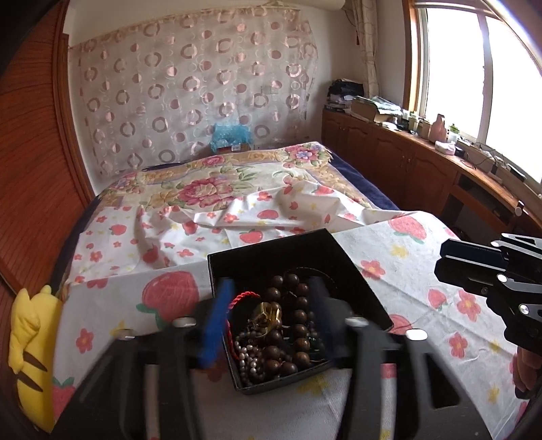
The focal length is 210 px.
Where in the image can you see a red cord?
(246,294)

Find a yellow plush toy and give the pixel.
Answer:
[30,338]

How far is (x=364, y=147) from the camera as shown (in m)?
1.53

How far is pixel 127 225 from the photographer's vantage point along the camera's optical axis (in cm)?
71.7

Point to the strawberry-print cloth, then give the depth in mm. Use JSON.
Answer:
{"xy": [407, 244], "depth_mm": 278}

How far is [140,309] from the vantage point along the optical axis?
199mm

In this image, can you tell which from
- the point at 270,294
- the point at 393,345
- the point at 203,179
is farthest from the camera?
the point at 203,179

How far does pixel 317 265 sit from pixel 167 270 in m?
0.19

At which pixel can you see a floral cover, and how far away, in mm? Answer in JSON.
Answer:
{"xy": [220, 190], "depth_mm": 963}

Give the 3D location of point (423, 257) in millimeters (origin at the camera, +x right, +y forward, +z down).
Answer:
(234, 255, 42)

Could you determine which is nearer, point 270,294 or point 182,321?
point 182,321

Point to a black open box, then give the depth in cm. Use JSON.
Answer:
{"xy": [271, 244], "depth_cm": 20.5}

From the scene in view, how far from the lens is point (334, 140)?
190.3 cm

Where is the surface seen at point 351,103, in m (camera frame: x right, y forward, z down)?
(0.754, 1.587, -1.190)

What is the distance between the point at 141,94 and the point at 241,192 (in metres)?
1.45

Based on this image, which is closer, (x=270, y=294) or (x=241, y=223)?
(x=270, y=294)

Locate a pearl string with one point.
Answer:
(249, 359)

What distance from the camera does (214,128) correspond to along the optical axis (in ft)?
5.68

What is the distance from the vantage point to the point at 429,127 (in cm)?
109.3

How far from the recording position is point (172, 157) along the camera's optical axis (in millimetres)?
1736

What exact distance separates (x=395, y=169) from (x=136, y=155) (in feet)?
7.25

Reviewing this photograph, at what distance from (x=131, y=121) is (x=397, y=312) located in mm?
2107

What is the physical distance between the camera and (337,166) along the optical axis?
3.781 feet
